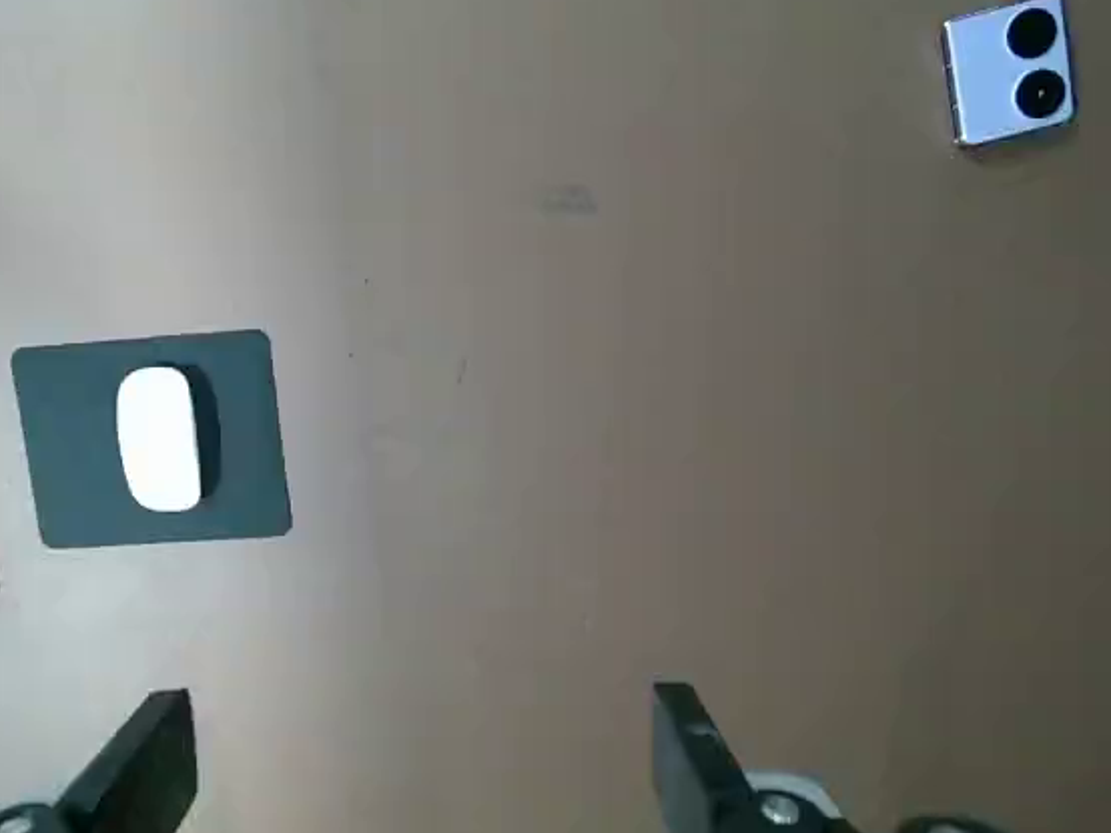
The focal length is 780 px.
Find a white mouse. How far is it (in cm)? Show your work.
Position in the image: (155, 396)
Endpoints: (150, 368), (165, 510)
Span in the image = √((165 - 150)² + (510 - 368)²) = 143 px
True span ≈ 11.1 cm
Distance from the camera = focal length · true span / span in the image = 780 · 11.1 / 143 = 60.5 cm
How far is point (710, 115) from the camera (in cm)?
55.0
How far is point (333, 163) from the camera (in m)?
0.570
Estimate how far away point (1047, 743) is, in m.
0.610
